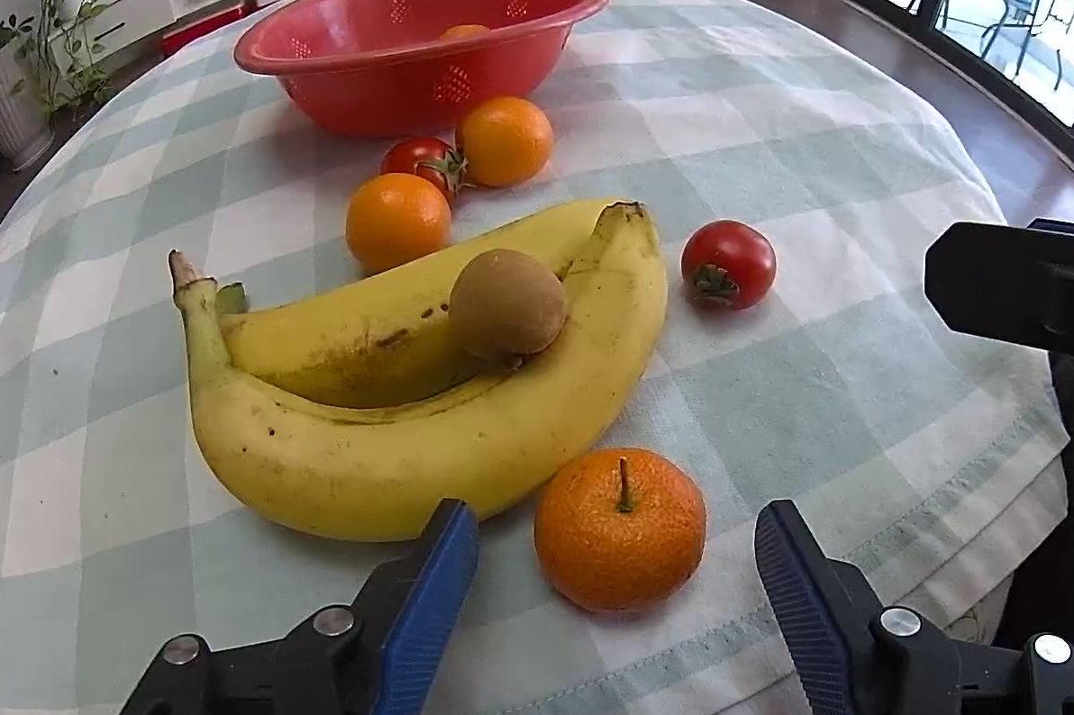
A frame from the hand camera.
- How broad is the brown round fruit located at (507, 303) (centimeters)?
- 2.8 cm.
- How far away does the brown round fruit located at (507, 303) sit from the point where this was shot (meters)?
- 0.127 m.
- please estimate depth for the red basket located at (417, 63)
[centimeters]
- 18.8 cm.
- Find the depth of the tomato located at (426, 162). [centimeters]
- 19.3 cm.
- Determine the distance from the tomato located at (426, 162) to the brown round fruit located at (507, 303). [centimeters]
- 10.3 cm.
